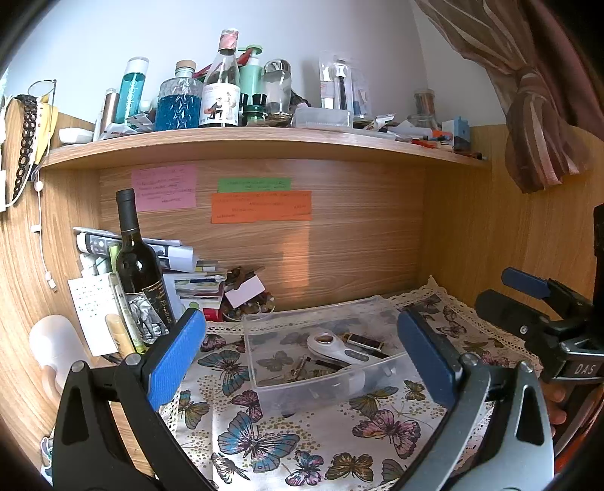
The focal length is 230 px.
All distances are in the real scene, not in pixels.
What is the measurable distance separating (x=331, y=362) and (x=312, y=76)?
56.9 centimetres

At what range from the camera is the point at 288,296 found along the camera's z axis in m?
0.519

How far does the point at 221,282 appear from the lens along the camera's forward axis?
36.4 centimetres

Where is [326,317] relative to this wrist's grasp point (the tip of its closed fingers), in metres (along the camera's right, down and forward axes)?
(0.050, 0.118, 0.334)

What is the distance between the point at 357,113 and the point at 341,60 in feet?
0.425

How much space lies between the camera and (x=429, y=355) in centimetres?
7.2

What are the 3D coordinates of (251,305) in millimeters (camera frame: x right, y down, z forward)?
(-95, 116, 420)

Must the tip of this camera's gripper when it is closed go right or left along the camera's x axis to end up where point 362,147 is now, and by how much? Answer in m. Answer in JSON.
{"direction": "right", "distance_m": 0.073}

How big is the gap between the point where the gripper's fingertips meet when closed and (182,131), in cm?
20.6

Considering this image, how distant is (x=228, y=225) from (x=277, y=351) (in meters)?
0.257

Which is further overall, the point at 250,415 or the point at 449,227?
the point at 449,227

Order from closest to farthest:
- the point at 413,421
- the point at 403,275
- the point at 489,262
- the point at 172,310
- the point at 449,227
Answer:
1. the point at 413,421
2. the point at 172,310
3. the point at 489,262
4. the point at 449,227
5. the point at 403,275

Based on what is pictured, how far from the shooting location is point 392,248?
565 mm

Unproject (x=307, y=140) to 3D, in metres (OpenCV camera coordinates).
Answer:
(0.005, -0.114, 0.237)

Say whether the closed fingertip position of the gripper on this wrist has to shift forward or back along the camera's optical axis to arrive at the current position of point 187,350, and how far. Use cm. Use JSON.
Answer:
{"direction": "back", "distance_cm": 4.7}

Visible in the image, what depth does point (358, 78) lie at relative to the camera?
392mm

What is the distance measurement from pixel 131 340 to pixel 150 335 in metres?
0.087

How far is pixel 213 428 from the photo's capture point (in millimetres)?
204

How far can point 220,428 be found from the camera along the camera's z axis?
20.5cm

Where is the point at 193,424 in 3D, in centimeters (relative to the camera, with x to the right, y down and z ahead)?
(-13.9, 22.9, 20.3)

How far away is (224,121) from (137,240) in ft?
0.623

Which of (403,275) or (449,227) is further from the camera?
(403,275)

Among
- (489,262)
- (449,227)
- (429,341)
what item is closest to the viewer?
(429,341)

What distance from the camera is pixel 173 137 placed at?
0.196 meters

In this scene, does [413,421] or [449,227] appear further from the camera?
[449,227]

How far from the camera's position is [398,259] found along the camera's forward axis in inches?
22.81

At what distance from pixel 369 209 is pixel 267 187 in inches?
9.40
